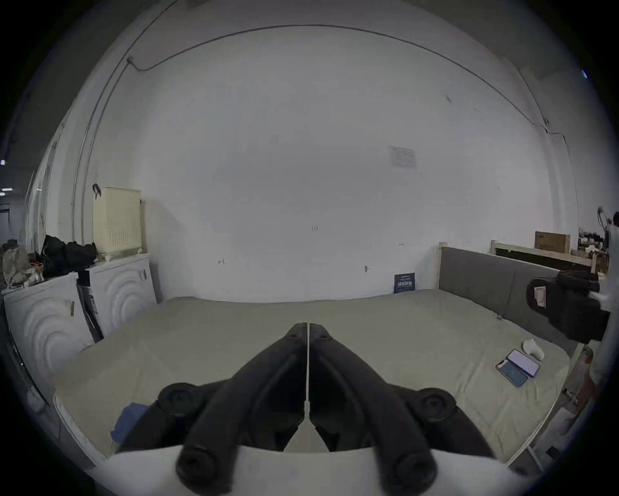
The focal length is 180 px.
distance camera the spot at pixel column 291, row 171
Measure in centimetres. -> 108.7 cm, roughly.
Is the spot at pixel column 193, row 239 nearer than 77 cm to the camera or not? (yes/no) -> No
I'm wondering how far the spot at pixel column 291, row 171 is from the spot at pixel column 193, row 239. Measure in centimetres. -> Close to 81.7 cm.
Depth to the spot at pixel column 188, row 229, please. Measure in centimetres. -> The spot at pixel column 188, row 229 sits about 111.0 cm away.
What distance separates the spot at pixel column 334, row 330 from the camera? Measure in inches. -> 30.0 in, roughly.
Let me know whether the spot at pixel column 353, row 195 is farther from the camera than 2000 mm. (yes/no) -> No
